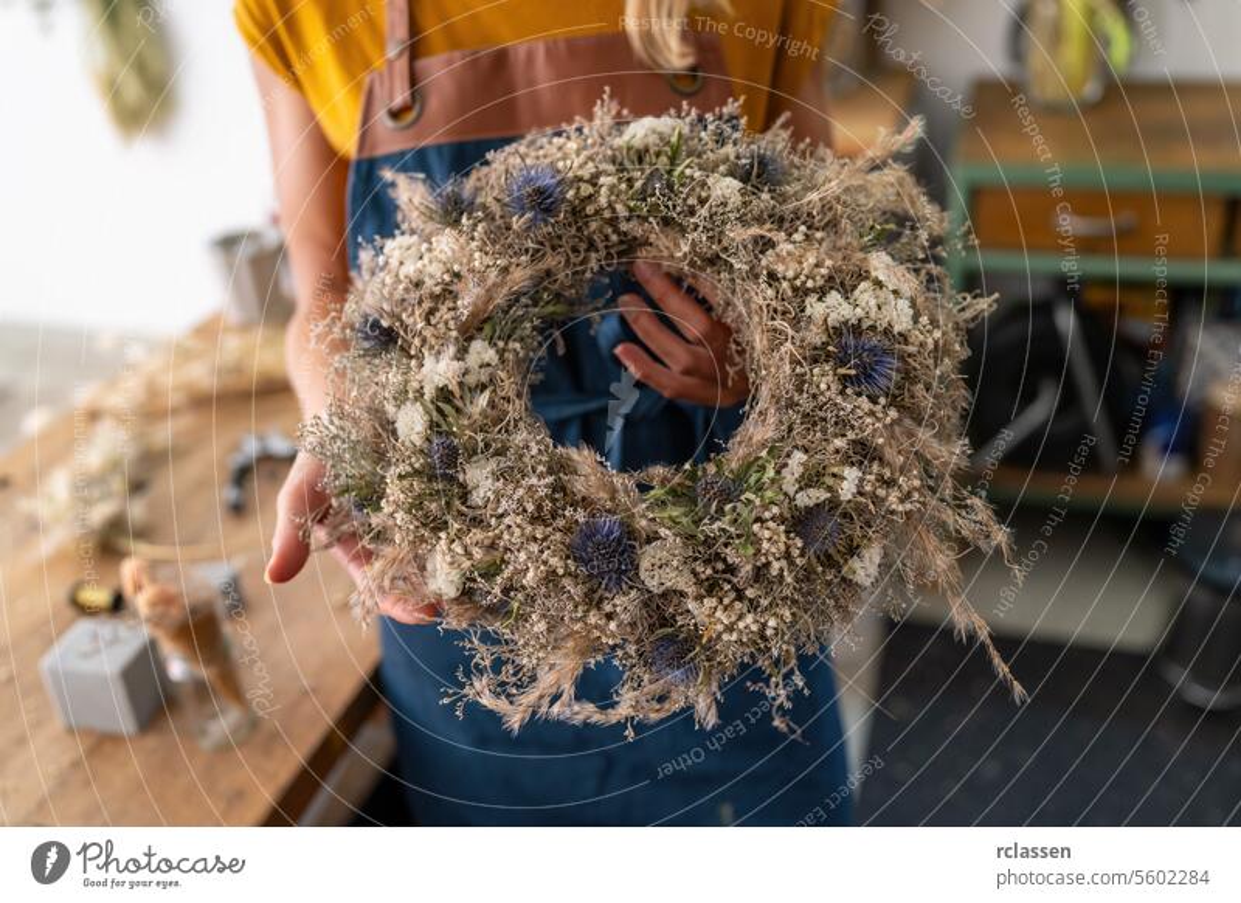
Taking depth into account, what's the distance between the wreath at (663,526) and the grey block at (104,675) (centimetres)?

45.6cm.

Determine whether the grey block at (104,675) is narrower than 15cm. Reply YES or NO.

YES.

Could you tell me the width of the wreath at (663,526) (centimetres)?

36.3cm.

